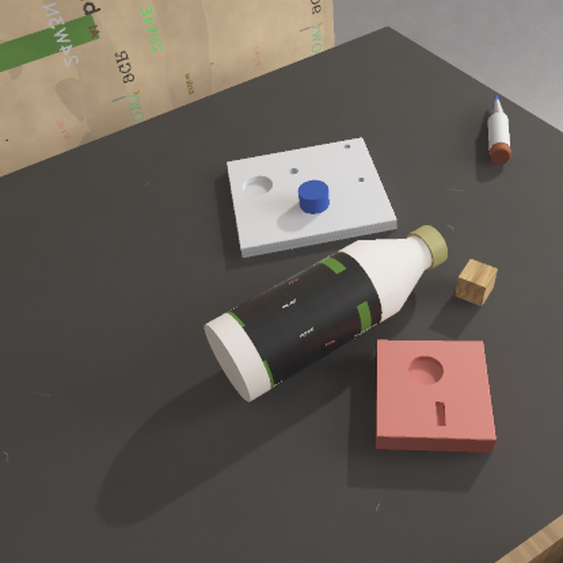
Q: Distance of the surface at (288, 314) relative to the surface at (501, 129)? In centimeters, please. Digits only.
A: 29
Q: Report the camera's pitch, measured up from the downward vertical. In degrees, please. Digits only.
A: 43
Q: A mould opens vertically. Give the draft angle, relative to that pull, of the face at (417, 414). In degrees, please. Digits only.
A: 90
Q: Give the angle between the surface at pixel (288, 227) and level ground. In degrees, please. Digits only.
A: 0
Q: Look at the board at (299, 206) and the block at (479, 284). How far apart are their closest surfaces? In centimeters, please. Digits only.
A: 7
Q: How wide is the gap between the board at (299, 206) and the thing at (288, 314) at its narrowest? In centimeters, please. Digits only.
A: 4
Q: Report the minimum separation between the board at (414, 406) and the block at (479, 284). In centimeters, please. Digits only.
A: 4
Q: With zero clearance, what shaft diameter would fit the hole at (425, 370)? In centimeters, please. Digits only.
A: 2
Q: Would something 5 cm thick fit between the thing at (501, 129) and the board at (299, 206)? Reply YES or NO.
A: YES
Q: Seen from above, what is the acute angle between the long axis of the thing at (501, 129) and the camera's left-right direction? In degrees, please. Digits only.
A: 80
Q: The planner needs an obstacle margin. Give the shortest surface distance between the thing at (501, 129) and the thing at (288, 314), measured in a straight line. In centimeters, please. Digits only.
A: 13
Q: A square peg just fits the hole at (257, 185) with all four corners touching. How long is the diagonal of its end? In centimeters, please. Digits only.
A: 3
